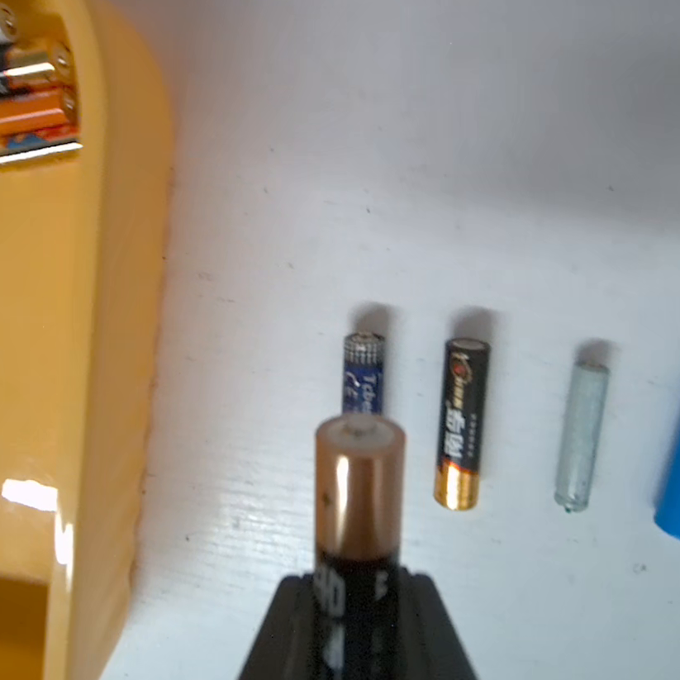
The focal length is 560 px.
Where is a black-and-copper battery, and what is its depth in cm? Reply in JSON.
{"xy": [360, 443], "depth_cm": 8.1}
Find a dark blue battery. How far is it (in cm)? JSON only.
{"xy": [366, 346], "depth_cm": 17.0}
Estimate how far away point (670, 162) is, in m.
0.164
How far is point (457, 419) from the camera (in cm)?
16.8
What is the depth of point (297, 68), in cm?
17.0
